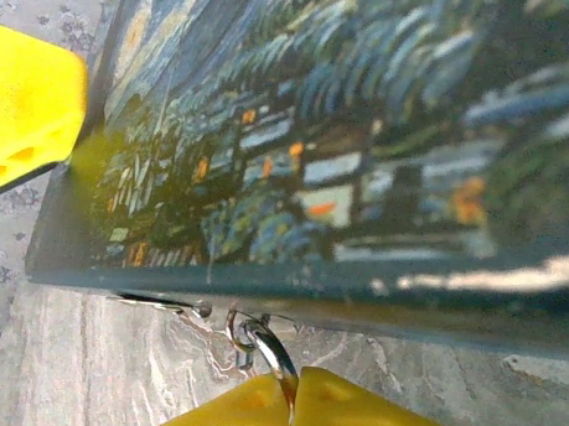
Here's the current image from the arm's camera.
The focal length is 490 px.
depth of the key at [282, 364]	9.3 cm.
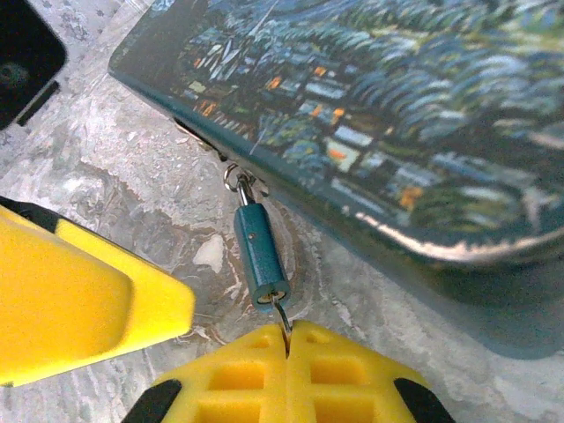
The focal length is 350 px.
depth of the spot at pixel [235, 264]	15.4 cm.
